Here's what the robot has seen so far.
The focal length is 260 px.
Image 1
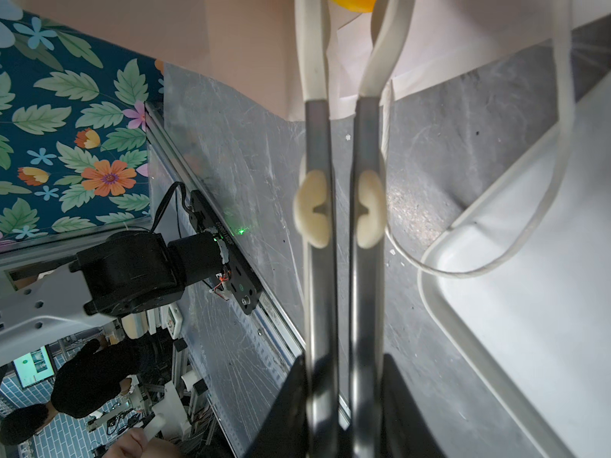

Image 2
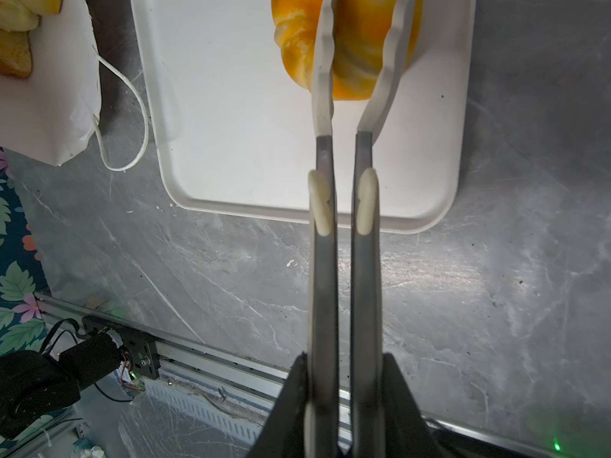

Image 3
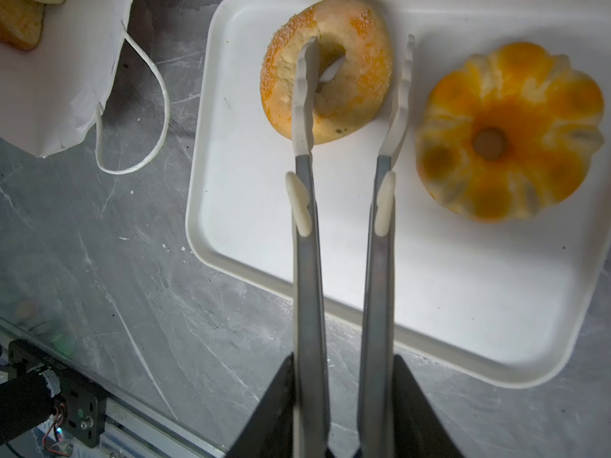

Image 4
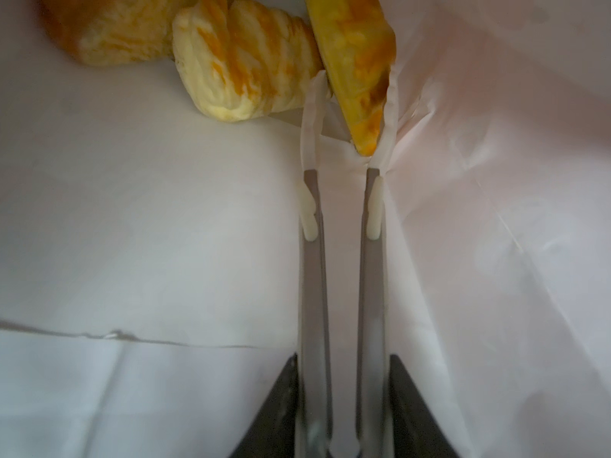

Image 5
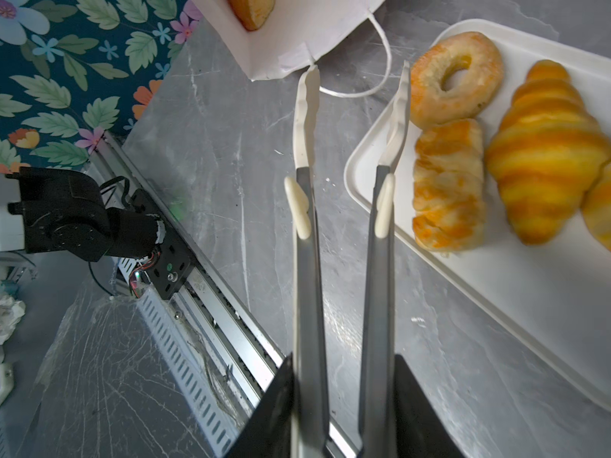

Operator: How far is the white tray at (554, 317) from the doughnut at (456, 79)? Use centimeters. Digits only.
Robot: 22.1
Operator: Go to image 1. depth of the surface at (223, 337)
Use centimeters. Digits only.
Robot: 53.1
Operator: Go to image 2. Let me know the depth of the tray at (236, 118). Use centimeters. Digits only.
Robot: 25.3
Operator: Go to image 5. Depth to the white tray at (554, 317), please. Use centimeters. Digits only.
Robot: 17.8
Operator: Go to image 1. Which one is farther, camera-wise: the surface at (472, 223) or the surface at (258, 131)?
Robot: surface at (258, 131)
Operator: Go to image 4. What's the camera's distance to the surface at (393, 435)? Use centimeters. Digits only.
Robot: 7.7
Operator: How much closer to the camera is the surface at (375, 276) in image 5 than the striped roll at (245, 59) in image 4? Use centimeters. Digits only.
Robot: 6.2
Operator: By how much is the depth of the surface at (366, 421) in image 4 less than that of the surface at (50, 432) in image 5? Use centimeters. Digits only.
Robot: 40.0
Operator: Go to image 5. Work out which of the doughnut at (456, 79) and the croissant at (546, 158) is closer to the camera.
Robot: croissant
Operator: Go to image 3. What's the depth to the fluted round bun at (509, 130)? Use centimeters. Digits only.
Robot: 12.8
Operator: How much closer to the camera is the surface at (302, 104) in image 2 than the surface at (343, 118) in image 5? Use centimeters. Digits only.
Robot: 10.5
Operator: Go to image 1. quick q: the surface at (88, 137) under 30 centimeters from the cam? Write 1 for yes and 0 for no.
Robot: 0
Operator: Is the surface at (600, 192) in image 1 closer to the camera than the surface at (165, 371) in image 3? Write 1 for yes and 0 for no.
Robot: 1
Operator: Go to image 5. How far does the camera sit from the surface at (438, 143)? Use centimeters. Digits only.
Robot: 20.5
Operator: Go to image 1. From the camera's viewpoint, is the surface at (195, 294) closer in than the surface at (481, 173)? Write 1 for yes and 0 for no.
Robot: 0
